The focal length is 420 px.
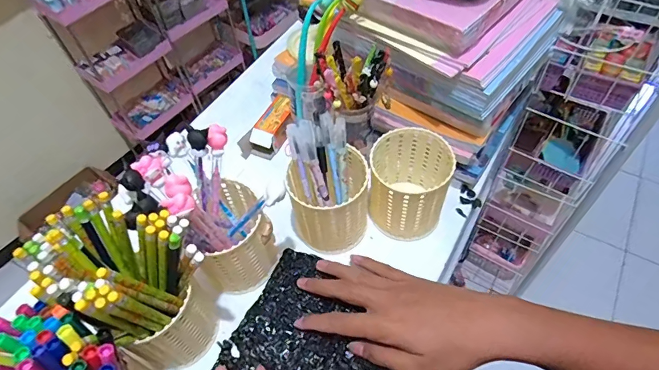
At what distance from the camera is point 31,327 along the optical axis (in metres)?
0.28

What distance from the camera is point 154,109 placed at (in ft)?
5.48

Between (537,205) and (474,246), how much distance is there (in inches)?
9.70

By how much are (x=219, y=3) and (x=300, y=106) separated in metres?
1.38

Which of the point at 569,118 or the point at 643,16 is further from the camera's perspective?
the point at 569,118

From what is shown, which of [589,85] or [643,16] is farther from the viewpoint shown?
[643,16]

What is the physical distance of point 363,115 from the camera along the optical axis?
45.1 cm

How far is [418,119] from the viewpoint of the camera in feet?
1.66

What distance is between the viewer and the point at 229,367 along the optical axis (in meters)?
0.41

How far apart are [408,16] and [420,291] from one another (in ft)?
0.89

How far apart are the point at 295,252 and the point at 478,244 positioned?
1125 mm

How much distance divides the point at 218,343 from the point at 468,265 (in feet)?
4.39

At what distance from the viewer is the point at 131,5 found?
1508 mm

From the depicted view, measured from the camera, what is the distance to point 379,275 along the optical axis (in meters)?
0.43

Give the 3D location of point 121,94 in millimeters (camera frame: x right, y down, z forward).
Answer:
(-728, -318, 1475)

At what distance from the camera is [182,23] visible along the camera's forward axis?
5.119ft

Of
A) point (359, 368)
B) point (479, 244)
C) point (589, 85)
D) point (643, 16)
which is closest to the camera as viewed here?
point (359, 368)

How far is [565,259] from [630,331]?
5.308 ft

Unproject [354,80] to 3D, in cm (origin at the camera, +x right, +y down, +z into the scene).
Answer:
(2.5, -10.3, 41.8)

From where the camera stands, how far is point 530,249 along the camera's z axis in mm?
1276

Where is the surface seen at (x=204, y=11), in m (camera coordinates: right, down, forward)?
(-0.487, -0.678, 1.644)

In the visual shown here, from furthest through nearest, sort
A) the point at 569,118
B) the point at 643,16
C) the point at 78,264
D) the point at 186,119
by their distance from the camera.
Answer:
the point at 186,119, the point at 569,118, the point at 643,16, the point at 78,264

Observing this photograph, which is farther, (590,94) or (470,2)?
(590,94)
